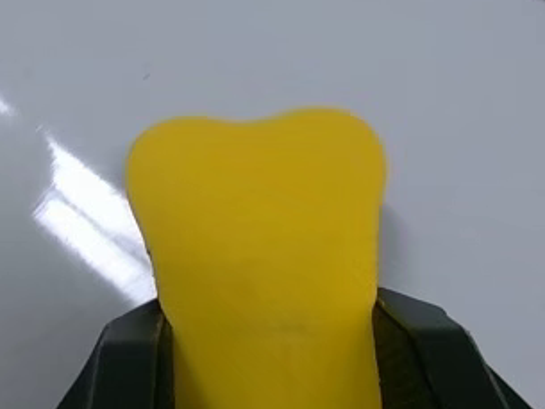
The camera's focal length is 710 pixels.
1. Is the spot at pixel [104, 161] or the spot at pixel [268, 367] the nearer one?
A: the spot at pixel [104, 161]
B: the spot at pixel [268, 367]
B
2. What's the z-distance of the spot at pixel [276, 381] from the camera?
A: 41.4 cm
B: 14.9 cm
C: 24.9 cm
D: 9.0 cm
D
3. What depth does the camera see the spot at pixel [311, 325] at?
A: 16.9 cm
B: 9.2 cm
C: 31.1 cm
B
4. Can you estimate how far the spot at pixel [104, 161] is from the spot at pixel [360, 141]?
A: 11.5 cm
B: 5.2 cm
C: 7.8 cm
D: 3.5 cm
B
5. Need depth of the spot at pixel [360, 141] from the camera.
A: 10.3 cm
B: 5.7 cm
A
